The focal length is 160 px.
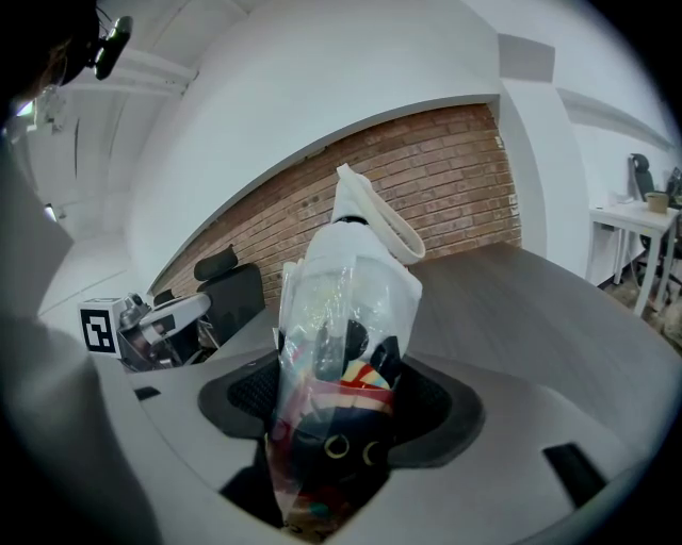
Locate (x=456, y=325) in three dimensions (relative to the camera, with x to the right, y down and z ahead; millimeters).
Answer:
(257, 120, 299)

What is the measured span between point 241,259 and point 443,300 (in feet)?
4.328

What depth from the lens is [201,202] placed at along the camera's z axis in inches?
36.04

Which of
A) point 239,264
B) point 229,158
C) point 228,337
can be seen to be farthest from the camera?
point 239,264

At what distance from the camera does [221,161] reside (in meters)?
0.763

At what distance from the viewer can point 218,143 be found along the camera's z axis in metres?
0.720

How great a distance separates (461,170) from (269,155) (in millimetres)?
967

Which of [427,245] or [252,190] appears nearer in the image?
[427,245]

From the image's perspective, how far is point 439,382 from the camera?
0.044 meters

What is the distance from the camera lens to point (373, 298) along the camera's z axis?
61mm

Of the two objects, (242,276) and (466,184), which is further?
(242,276)

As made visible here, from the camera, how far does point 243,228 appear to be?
1.051 m

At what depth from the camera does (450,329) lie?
0.976 feet

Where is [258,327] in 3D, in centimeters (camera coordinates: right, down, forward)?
(-34.8, 24.2, 62.7)

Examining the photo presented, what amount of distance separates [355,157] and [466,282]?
29.44 inches

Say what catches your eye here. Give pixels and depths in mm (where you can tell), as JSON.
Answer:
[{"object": "white desk", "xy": [639, 218]}, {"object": "umbrella", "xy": [346, 298], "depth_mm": 59}]

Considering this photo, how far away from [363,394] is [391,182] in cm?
85.8

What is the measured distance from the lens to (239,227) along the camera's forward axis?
3.468 ft
